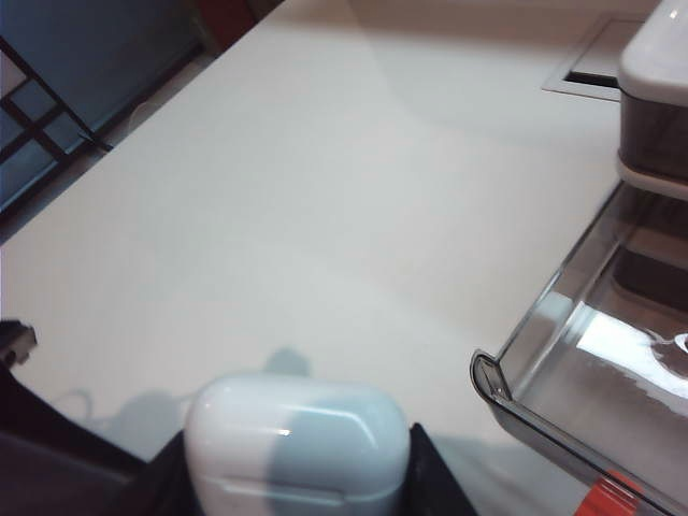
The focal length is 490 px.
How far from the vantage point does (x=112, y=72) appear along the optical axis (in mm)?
2543

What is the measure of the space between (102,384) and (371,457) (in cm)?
40.1

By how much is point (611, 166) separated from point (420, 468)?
0.349 meters

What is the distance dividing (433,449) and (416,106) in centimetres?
44.8

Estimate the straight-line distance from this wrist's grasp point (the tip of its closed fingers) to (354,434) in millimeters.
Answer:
16

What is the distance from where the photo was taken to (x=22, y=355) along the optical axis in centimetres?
19.8

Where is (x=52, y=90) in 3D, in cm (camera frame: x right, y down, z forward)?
(-139.9, -77.8, 230.3)

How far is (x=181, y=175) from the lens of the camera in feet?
1.900

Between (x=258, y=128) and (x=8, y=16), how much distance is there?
230.1cm

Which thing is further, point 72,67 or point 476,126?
point 72,67

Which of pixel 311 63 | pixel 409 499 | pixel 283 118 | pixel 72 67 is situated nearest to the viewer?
pixel 409 499

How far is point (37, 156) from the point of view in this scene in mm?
2372

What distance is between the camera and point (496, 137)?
427 millimetres

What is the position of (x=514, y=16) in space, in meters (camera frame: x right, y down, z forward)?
(0.177, -0.258, 0.528)

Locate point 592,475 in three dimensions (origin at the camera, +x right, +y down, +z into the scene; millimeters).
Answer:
(93, 84, 189)

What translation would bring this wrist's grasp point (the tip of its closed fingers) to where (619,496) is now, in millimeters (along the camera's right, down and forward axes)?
(107, 50, 82)

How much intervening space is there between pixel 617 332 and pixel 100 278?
473 mm

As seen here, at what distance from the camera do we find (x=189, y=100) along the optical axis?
2.285 ft

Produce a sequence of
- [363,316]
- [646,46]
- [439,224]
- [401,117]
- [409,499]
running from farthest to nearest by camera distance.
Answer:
[401,117] → [439,224] → [363,316] → [646,46] → [409,499]

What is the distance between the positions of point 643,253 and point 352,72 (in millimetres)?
418

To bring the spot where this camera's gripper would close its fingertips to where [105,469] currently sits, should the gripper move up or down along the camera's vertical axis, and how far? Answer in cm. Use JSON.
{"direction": "down", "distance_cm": 2.0}

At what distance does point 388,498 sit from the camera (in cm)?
8.6

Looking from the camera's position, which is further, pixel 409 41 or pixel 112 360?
pixel 409 41

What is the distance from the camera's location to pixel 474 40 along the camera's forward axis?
52.9cm

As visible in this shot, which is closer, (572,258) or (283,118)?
(572,258)

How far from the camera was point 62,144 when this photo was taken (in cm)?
243.7

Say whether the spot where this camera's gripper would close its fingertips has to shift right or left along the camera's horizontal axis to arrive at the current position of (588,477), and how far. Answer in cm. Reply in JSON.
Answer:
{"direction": "right", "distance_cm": 10.3}
